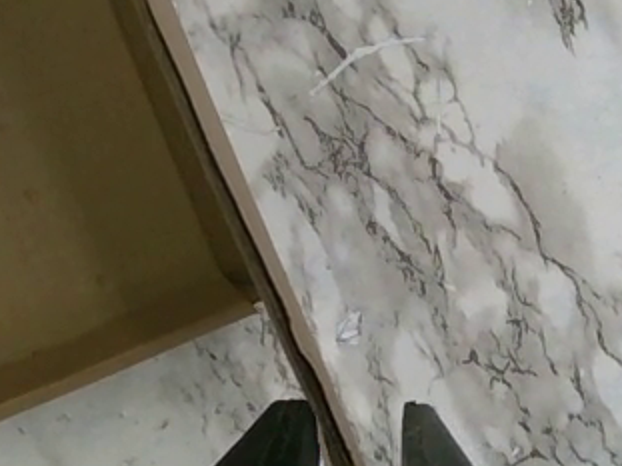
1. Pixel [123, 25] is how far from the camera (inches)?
10.0 in
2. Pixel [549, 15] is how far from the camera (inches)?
11.1 in
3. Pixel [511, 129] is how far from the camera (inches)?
11.0 in
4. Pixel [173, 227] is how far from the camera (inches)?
10.2 in
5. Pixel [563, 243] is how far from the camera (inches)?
11.2 in
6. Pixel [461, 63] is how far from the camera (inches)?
10.8 in
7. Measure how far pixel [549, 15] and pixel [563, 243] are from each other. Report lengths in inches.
2.9 in
